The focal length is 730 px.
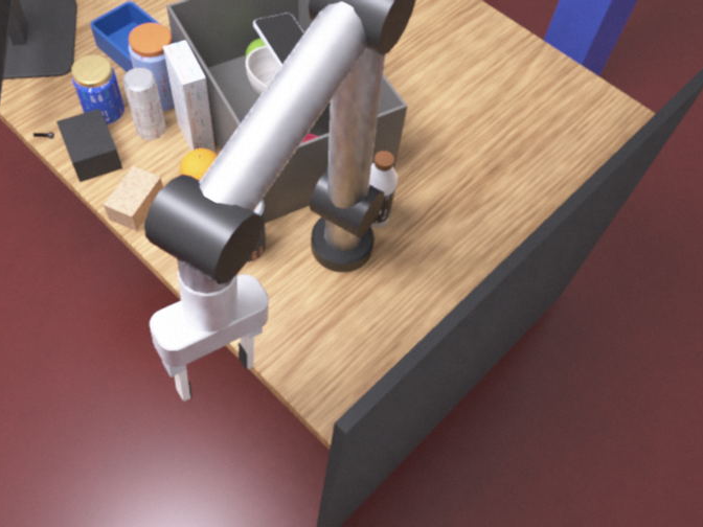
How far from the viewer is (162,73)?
1262mm

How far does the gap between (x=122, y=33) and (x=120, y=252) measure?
72.9 centimetres

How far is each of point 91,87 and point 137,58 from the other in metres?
0.094

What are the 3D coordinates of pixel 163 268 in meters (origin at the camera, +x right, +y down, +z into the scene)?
(-0.307, 0.008, 1.176)

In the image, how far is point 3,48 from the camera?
121.8 cm

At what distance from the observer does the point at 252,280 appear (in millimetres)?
872

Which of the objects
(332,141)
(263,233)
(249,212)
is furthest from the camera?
(263,233)

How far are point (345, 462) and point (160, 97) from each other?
0.722 meters

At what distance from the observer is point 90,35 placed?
143.1cm

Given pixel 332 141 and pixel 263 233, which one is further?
pixel 263 233

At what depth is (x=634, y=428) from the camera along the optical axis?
1.852 m

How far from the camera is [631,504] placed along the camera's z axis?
5.752 feet

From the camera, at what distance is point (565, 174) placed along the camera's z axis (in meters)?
1.338

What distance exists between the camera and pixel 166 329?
0.819 metres

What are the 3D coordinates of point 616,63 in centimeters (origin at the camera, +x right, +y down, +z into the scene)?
(90.5, -68.5, 251.8)

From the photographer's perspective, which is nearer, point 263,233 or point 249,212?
point 249,212

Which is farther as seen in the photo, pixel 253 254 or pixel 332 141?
pixel 253 254

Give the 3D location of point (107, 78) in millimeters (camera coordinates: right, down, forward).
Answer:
(-421, -318, 1237)

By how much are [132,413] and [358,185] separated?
104.1 centimetres

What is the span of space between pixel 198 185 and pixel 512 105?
34.40 inches

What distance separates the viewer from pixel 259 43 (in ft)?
4.405

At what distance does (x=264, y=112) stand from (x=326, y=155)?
0.451 m

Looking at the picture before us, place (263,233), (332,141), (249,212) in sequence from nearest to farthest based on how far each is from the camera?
(249,212) → (332,141) → (263,233)
